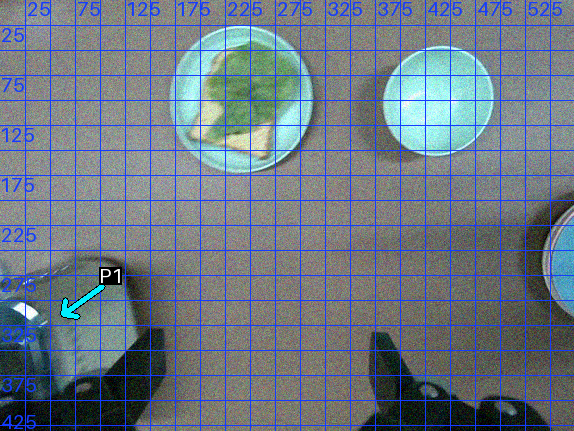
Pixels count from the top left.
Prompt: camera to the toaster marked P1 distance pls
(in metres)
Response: About 0.408 metres.

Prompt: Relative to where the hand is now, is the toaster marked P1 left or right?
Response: Left.

